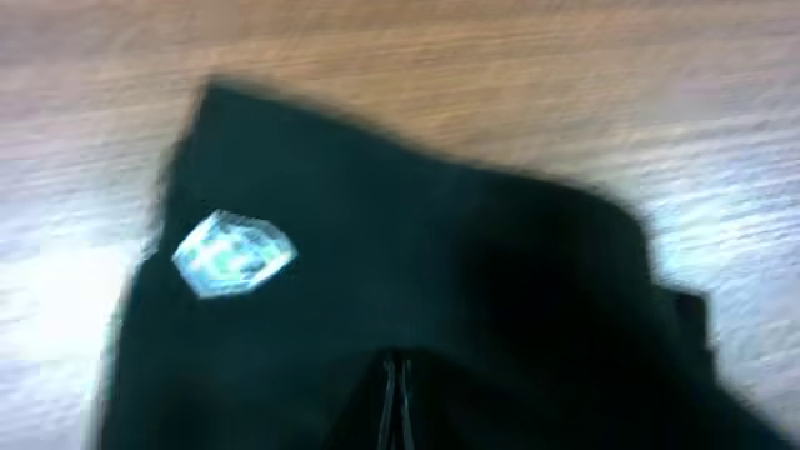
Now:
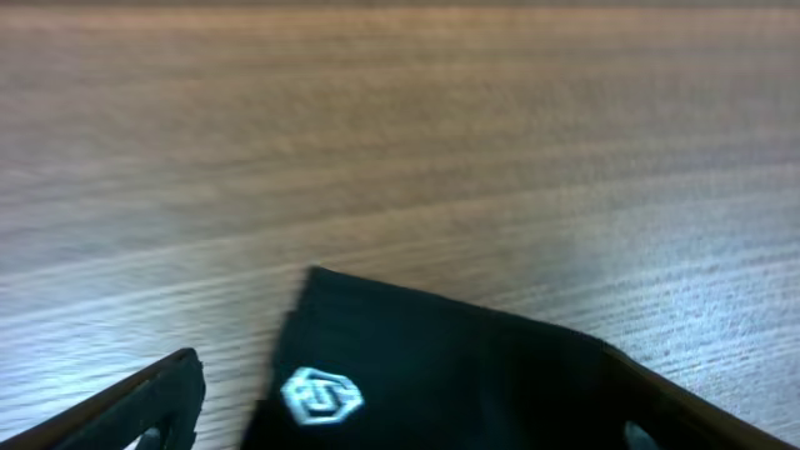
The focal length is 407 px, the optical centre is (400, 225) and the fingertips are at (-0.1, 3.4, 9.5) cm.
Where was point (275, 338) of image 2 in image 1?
[171, 180]
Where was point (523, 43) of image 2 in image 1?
out of view
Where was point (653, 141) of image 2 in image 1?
out of view
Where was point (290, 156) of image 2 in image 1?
out of view
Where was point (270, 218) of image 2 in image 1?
[172, 29]
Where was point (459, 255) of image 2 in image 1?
[428, 93]
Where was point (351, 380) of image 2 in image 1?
[277, 227]
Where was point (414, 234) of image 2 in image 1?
[367, 62]
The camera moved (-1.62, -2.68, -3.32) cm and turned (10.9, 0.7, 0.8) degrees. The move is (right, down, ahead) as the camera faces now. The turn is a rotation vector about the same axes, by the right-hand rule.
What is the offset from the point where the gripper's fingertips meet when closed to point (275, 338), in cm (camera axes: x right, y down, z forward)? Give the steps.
In image 1: (171, 180)
Lens distortion: small
Without the rotation = (171, 180) rotated by (-10.9, -0.7, -0.8) degrees = (165, 261)
Parallax in x = 165 − 275 = -110 px
Pixels from centre = 165 − 400 = -235 px
Depth = (focal length × move right − pixels from centre × move ahead) ÷ parallax = (407 × (-1.62) − (-235) × (-3.32)) ÷ (-110) = (-659.34 − 780.2) ÷ (-110) = -1439.54 ÷ (-110) = 13.1 cm
Right of the camera = (x − centre x) × depth ÷ focal length = (275 − 400) × 13.1 ÷ 407 = -4.0 cm
Down from the camera = (y − centre y) × depth ÷ focal length = (338 − 225) × 13.1 ÷ 407 = 3.6 cm
From the fingertips = (right, down, depth) − fingertips = (-4.0, 3.6, 13.1) − (-0.1, 3.4, 9.5) = (-3.9, 0.2, 3.6) cm
Between the fingers? no
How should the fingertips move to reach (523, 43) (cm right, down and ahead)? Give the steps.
In image 1: out of view, so can't triangulate
Estimated depth ≈ 19.4 cm
Right of the camera = (x − centre x) × depth ÷ focal length = (523 − 400) × 19.4 ÷ 407 = 5.9 cm
Down from the camera = (y − centre y) × depth ÷ focal length = (43 − 225) × 19.4 ÷ 407 = -8.7 cm
From the fingertips = (right, down, depth) − fingertips = (5.9, -8.7, 19.4) − (-0.1, 3.4, 9.5) = (6.0, -12.1, 9.9) cm
Between the fingers? no
